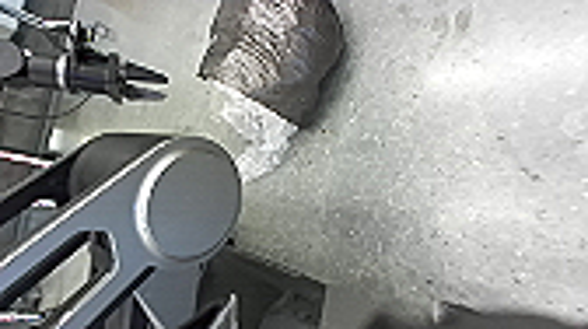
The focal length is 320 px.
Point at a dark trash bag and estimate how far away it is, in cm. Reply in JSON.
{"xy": [278, 36], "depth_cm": 59.7}
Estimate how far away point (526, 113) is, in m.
0.473
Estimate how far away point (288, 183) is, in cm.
72.4
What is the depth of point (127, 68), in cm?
55.3
